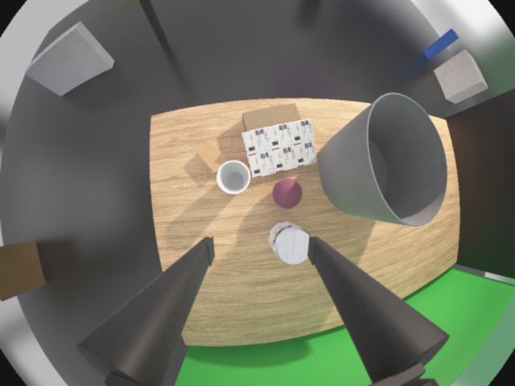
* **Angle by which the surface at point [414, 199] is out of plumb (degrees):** 2°
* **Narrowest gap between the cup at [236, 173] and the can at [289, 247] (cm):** 10 cm
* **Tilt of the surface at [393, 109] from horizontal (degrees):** 89°
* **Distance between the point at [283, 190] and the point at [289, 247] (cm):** 12 cm
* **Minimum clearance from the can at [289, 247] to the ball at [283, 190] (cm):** 3 cm
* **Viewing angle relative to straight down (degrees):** 4°
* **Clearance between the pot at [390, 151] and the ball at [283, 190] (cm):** 6 cm
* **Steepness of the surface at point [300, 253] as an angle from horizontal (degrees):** 0°
